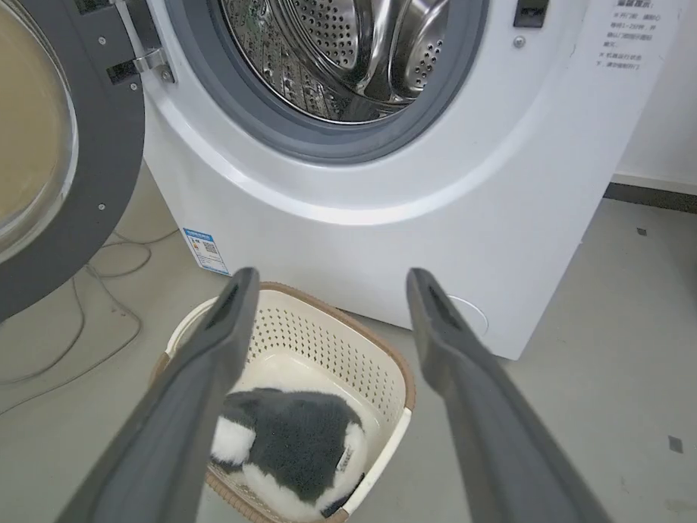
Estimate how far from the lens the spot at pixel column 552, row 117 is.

323mm

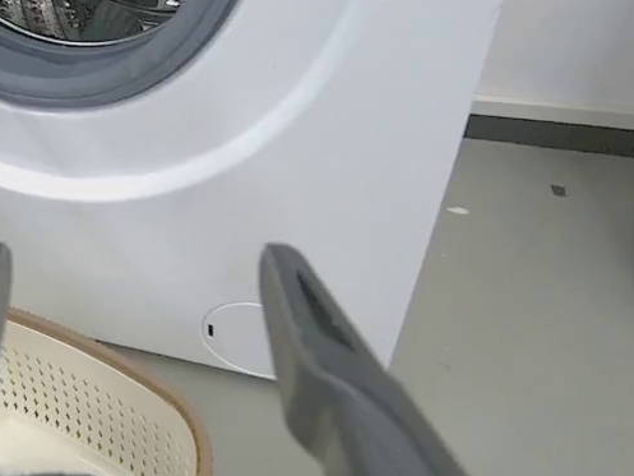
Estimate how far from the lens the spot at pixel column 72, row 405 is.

556mm

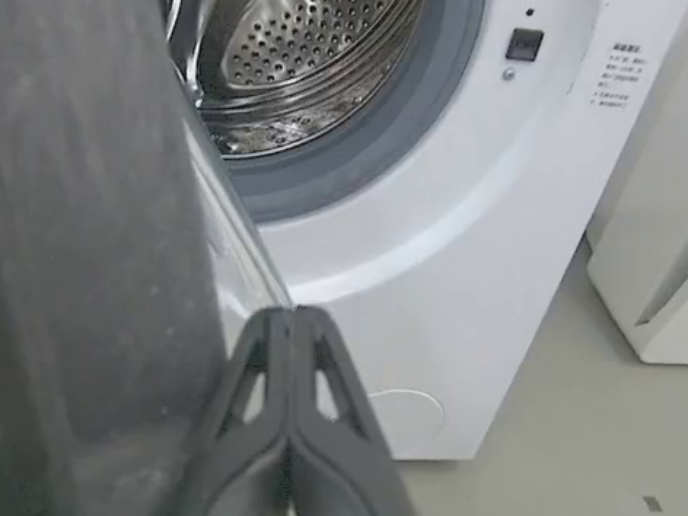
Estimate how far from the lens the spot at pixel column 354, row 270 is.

610mm

